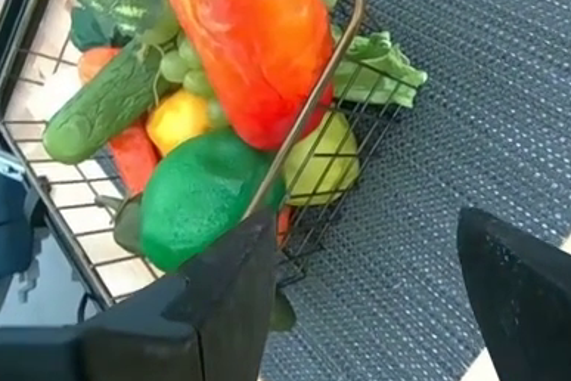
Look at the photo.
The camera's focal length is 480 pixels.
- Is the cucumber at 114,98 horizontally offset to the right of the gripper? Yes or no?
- No
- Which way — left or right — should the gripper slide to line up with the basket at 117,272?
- Left
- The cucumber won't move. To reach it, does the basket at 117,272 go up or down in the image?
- Up
